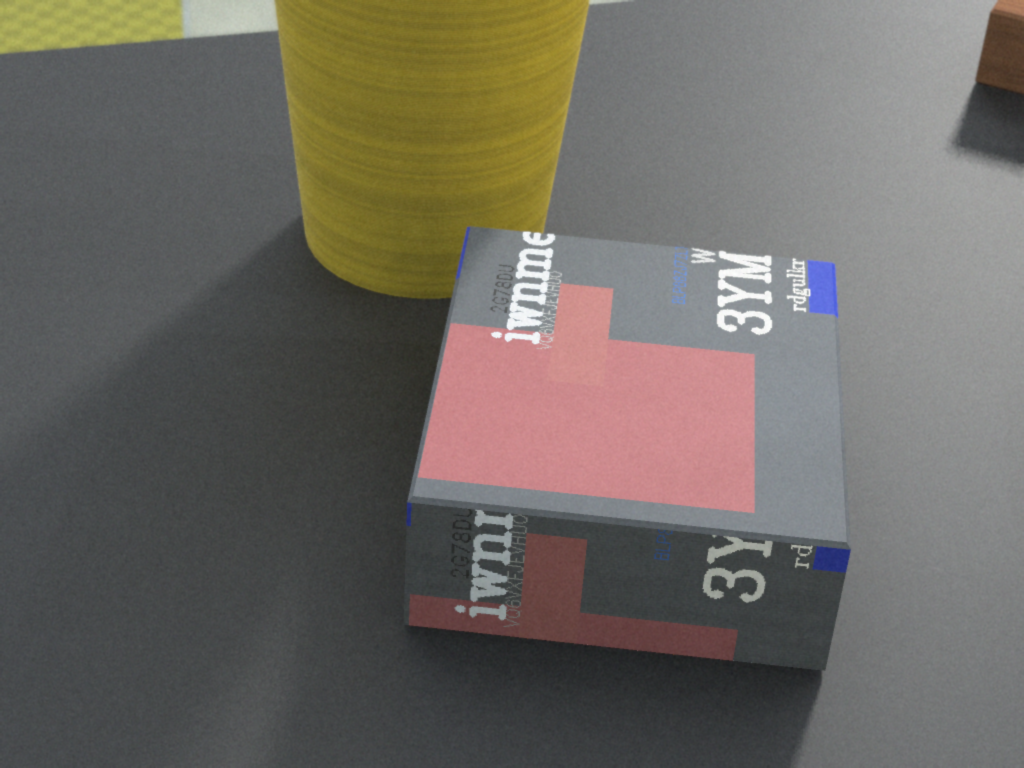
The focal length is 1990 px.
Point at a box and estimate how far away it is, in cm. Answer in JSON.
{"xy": [634, 452], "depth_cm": 33.7}
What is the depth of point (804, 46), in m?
0.52
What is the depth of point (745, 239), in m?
0.45
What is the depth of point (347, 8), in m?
0.38
